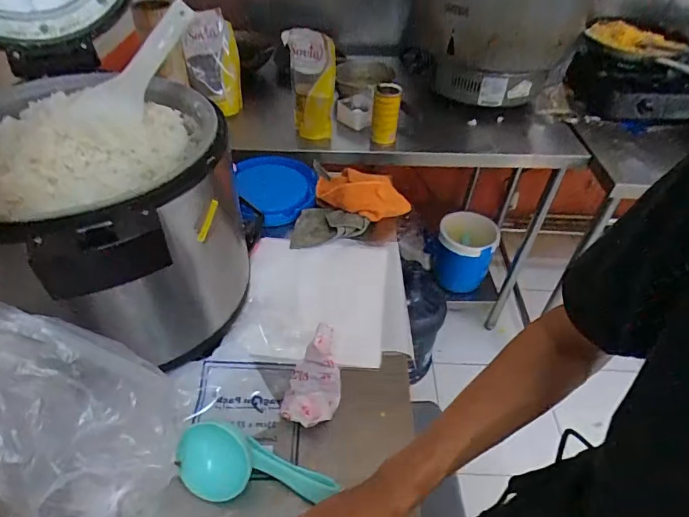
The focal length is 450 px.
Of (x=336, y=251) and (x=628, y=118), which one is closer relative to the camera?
(x=336, y=251)

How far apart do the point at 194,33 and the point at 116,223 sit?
867mm

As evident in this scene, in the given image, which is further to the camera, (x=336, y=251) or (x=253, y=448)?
(x=336, y=251)

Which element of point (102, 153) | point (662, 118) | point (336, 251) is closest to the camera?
point (102, 153)

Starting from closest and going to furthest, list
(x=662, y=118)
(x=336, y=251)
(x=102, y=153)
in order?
1. (x=102, y=153)
2. (x=336, y=251)
3. (x=662, y=118)

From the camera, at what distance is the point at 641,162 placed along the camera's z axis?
1.392 m

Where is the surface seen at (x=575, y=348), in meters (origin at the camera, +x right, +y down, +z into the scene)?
(0.212, 0.082, 0.410)

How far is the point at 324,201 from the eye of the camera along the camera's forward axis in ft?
3.098

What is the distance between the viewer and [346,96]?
1.259m

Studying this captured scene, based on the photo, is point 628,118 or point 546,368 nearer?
point 546,368

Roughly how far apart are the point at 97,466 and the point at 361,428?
344mm

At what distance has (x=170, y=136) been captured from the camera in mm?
573

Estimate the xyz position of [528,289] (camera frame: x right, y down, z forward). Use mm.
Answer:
(852, 142, 2069)

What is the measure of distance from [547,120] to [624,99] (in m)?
0.233

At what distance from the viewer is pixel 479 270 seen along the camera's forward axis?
1.719 metres

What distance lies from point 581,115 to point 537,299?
966 millimetres

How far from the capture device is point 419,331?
1.381 metres

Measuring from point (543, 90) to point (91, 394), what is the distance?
1.433 meters

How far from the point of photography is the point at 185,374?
0.647 metres

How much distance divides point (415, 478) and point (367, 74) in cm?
118.5

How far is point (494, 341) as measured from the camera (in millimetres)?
1759

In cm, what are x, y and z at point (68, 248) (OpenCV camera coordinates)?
(-27.1, -1.0, 43.9)

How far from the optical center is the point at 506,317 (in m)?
1.729
